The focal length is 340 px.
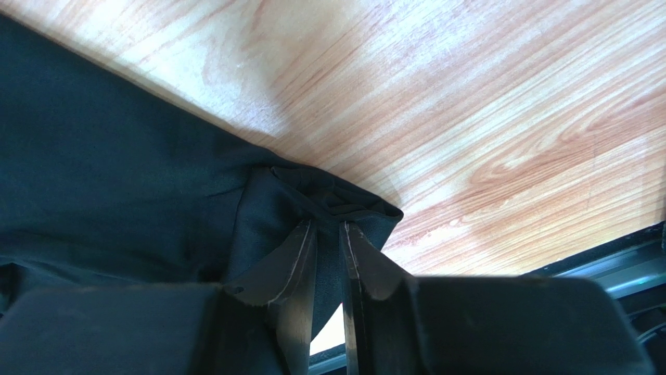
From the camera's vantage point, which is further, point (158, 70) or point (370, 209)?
point (370, 209)

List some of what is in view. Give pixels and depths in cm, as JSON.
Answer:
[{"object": "black fabric", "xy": [117, 180], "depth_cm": 14.1}]

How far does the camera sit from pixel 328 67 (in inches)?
4.87

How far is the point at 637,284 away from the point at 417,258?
12.8cm

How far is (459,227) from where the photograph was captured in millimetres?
167

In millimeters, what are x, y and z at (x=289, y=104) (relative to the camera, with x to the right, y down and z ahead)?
(-16, -32, 132)

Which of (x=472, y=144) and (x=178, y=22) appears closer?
(x=178, y=22)

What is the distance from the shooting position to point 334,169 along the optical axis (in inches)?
5.84

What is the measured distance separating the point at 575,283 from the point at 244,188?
129 mm

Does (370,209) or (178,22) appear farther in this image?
(370,209)

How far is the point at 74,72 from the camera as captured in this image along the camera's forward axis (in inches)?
4.74

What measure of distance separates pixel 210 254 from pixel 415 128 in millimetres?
115

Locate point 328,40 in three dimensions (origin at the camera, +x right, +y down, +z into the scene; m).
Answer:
(0.000, -0.051, 0.118)

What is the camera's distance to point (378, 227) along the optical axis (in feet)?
0.507

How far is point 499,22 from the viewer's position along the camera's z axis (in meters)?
0.115

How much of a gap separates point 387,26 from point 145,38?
0.086 m

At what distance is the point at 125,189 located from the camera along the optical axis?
0.144m

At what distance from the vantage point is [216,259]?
0.554ft
